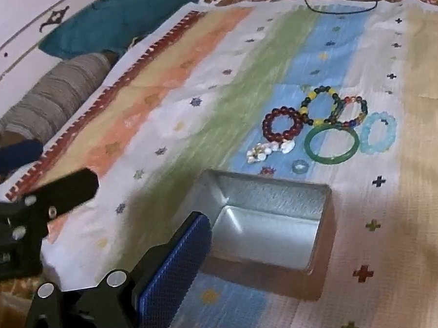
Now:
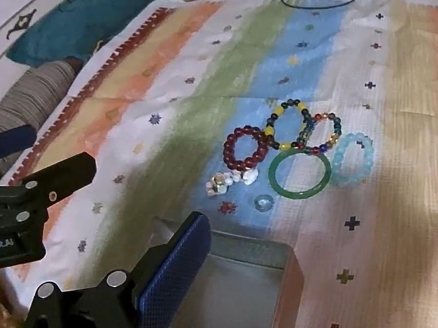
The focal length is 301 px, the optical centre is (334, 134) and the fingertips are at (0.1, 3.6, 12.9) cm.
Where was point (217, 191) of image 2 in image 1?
[257, 158]
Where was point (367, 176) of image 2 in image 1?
[390, 145]
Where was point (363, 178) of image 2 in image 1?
[387, 147]
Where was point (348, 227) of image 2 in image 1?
[375, 184]
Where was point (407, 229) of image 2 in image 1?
[426, 188]
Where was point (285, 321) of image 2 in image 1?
[321, 260]
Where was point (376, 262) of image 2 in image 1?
[401, 214]
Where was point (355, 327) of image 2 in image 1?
[383, 268]
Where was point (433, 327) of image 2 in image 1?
out of view
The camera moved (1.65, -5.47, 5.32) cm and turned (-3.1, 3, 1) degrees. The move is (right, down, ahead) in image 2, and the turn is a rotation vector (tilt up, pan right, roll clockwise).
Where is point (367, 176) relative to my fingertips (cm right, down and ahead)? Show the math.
Match in image 1: (390, 145)
Lens distortion: small
With the camera's turn undone = (390, 145) rotated by (3.1, -3, -1) degrees = (374, 128)
Disparity in y = 128 - 176 = -48 px
Pixels from centre = 128 - 134 = -6 px
Depth = (focal length × move down - pixels from centre × move ahead) / disparity = (301 × (-5.47) - (-6) × 5.32) / (-48) = (-1646.47 - (-31.92)) / (-48) = -1614.55 / (-48) = 33.6 cm
Right of the camera = (x - centre x) × depth / focal length = (367 - 334) × 33.6 / 301 = 3.7 cm
Down from the camera = (y - centre y) × depth / focal length = (176 - 134) × 33.6 / 301 = 4.7 cm
From the fingertips = (right, down, depth) - fingertips = (3.7, 4.7, 33.6) - (0.1, 3.6, 12.9) = (3.6, 1.1, 20.7) cm
Between the fingers? no
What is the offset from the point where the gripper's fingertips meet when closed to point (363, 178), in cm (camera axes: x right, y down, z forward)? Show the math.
Match in image 1: (387, 147)
Lens distortion: small
With the camera's turn undone = (387, 147) rotated by (3.1, -3, -1) degrees = (371, 130)
Disparity in y = 130 - 178 = -48 px
Pixels from centre = 130 - 134 = -4 px
Depth = (focal length × move down - pixels from centre × move ahead) / disparity = (301 × (-5.47) - (-4) × 5.32) / (-48) = (-1646.47 - (-21.28)) / (-48) = -1625.19 / (-48) = 33.9 cm
Right of the camera = (x - centre x) × depth / focal length = (363 - 334) × 33.9 / 301 = 3.3 cm
Down from the camera = (y - centre y) × depth / focal length = (178 - 134) × 33.9 / 301 = 5.0 cm
From the fingertips = (right, down, depth) - fingertips = (3.3, 5.0, 33.9) - (0.1, 3.6, 12.9) = (3.2, 1.4, 21.0) cm
Between the fingers? no
